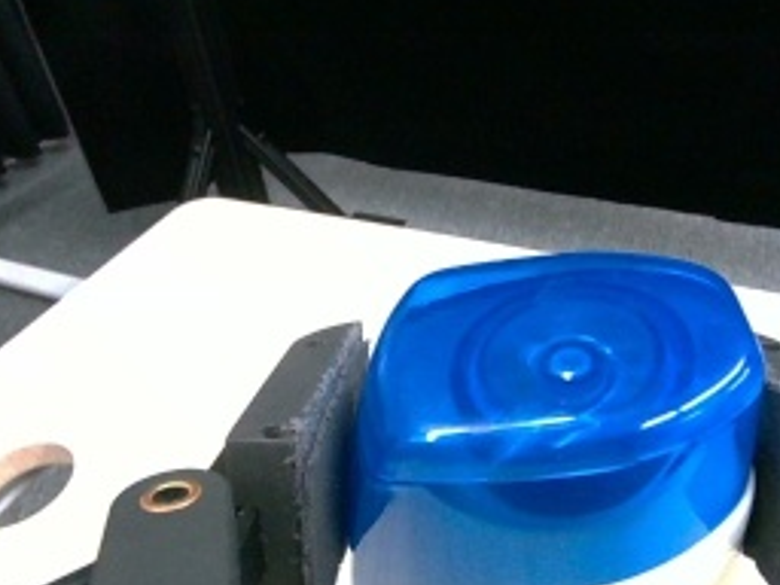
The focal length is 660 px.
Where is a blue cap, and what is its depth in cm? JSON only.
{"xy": [562, 388], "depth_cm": 7.5}
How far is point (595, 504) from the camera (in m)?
0.071
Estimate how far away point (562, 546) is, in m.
0.073
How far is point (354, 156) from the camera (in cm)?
147.1
